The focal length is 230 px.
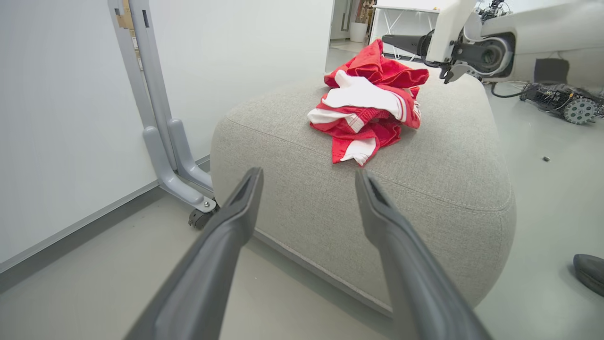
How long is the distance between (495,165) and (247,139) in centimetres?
41.2

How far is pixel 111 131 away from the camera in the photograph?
0.517 m

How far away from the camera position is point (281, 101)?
47.9cm

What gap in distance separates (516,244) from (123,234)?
1.105 m

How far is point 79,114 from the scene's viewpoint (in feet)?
1.481

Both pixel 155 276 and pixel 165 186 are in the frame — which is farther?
pixel 165 186

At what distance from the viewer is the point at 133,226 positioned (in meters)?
0.603

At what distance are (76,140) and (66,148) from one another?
24mm

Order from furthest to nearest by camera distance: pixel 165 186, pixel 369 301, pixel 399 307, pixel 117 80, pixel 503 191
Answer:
pixel 165 186 > pixel 117 80 > pixel 369 301 > pixel 503 191 > pixel 399 307

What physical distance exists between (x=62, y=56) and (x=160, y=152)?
0.287 m

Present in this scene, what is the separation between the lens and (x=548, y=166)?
110.2cm

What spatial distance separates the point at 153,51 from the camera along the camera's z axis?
0.540 metres

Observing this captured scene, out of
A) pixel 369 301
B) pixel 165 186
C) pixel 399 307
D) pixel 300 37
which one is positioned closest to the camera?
pixel 399 307

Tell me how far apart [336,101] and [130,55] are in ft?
1.591

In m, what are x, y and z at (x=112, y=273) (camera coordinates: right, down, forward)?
(-0.425, 0.248, 0.493)

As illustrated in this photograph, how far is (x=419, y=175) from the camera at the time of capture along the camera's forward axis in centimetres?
32.1

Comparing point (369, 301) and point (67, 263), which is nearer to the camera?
point (369, 301)

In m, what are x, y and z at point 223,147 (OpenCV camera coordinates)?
(-0.157, -0.030, 0.459)

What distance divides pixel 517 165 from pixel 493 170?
1.072m

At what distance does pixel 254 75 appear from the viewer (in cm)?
87.0

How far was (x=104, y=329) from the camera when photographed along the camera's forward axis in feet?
1.325

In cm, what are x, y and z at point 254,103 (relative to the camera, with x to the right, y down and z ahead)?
(-10.2, -12.4, 48.6)

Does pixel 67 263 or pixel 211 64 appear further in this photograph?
pixel 211 64
